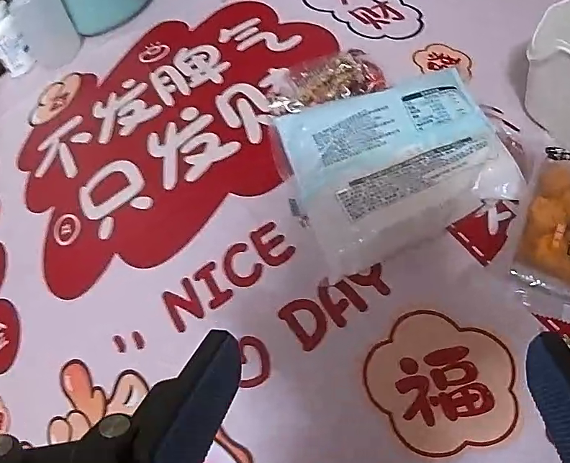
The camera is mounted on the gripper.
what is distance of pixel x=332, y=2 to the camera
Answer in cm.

The camera is separated from pixel x=332, y=2 by 42.5 centimetres.

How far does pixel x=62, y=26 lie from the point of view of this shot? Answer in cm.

The distance from the camera to pixel x=62, y=26 is 45.5 centimetres.

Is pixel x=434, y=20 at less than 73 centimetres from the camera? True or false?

true

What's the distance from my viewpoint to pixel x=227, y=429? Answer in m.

Looking through the camera, pixel x=227, y=429 is about 0.236 metres away.

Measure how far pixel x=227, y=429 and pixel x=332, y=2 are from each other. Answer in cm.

Straight-line distance, pixel x=227, y=429 to pixel x=332, y=2: 40.9 centimetres.

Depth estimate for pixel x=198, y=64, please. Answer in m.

Relative to the camera, pixel x=198, y=64 sits at a depth of 0.407 metres.

